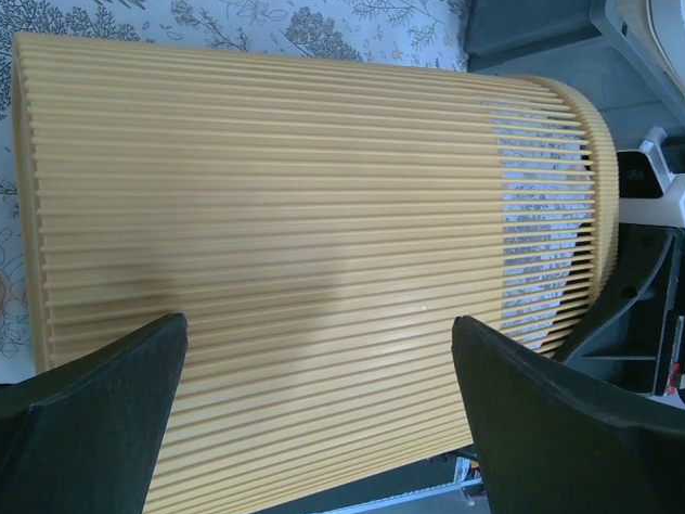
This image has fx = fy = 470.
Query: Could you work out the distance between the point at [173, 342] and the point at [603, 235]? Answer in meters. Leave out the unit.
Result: 0.242
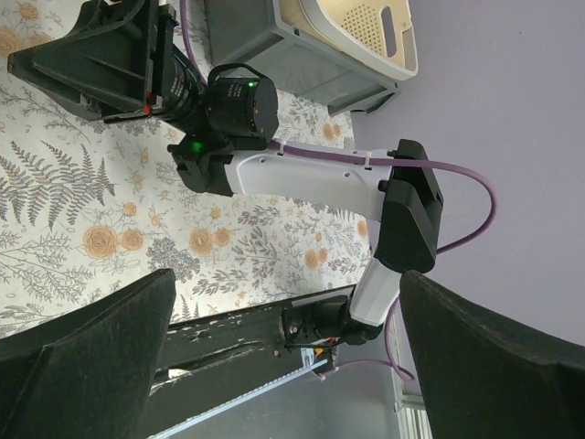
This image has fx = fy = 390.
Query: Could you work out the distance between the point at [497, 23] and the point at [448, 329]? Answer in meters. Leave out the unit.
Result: 0.937
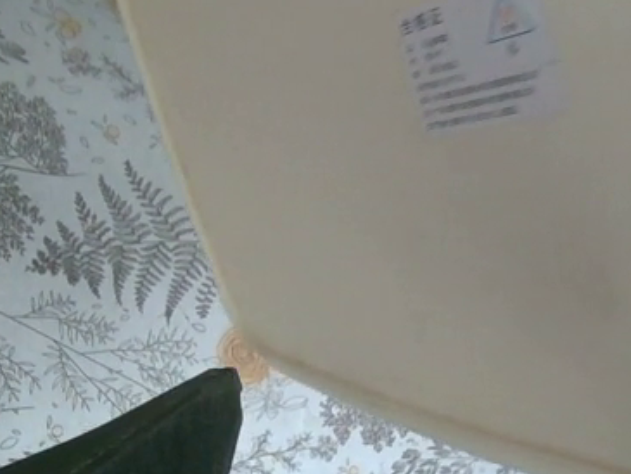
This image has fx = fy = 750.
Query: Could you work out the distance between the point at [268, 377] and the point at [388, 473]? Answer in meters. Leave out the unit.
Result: 0.121
